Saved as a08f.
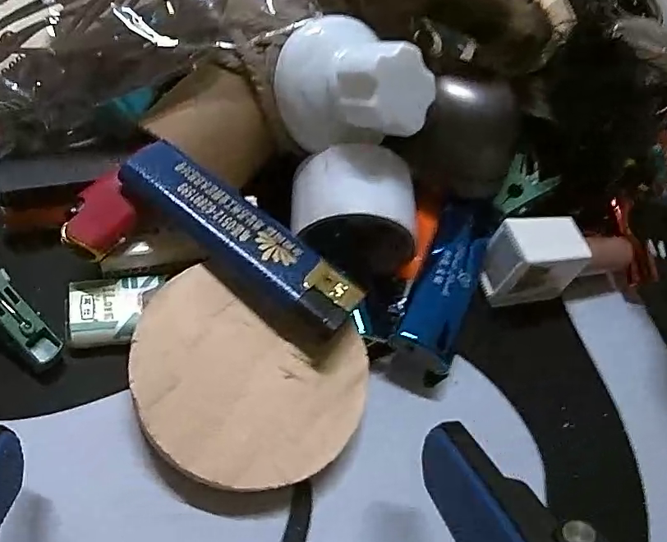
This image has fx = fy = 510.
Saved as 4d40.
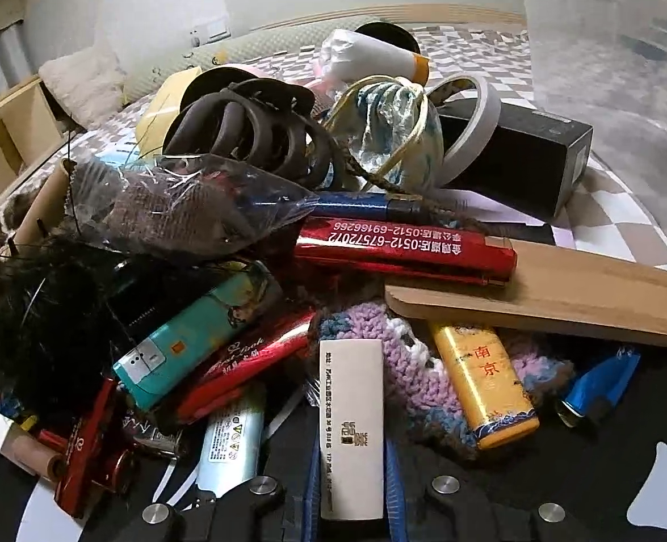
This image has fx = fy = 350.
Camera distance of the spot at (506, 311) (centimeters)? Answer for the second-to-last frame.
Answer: 19.4
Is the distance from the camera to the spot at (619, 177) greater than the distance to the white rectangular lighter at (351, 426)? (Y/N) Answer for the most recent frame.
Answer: Y
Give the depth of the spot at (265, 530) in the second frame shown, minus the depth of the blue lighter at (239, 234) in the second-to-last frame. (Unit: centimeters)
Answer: -7.8
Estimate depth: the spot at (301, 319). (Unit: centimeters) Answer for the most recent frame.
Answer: 12.6
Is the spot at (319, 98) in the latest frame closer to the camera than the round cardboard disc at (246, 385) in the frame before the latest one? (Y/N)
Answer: N
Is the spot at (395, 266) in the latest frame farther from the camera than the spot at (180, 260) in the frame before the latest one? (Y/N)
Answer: N
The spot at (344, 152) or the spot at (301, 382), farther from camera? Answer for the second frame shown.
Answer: spot at (344, 152)
